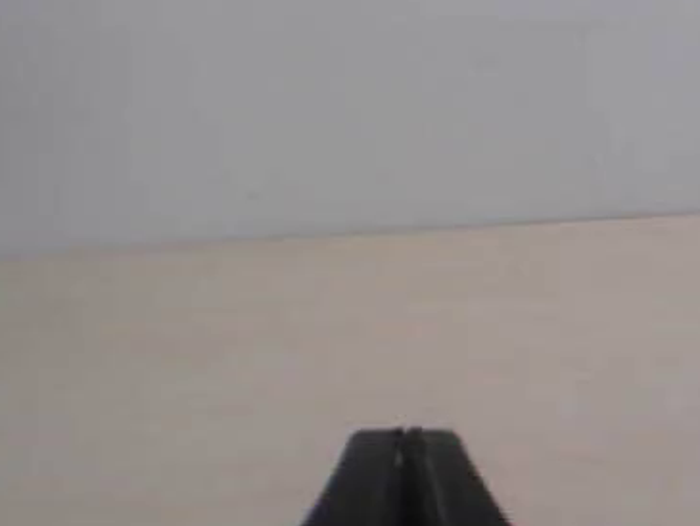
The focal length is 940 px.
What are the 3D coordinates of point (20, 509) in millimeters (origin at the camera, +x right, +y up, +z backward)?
(-149, -111, -441)

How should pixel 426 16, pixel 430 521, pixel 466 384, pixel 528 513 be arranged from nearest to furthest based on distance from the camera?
pixel 430 521
pixel 528 513
pixel 466 384
pixel 426 16

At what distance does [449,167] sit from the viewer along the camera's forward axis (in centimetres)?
68.8

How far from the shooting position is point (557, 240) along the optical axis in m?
0.664

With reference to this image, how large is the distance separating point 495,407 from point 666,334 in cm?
12.6

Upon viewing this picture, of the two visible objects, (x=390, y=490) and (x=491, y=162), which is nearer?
(x=390, y=490)

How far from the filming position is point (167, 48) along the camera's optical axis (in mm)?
630

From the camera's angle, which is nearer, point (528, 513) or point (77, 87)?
point (528, 513)

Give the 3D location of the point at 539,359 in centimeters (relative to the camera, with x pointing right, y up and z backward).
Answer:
(10.7, -5.4, -52.5)

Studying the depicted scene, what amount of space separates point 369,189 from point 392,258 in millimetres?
66

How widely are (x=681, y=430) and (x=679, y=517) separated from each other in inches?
2.52

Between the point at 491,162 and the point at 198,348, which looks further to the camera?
the point at 491,162

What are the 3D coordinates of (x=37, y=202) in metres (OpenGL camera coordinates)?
(-0.219, 0.043, -0.679)

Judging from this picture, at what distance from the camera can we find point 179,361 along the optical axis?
0.546 meters

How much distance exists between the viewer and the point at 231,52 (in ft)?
2.078

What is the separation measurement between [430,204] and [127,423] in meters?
0.298

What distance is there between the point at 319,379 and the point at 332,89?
22.5cm

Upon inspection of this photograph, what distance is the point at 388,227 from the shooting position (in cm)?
70.8

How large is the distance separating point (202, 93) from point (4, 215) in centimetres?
16.8

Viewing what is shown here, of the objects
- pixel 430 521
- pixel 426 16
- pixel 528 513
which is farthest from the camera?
pixel 426 16

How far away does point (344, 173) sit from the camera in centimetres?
68.4

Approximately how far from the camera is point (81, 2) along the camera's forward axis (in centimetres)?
61.1

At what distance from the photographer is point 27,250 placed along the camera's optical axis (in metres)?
0.695
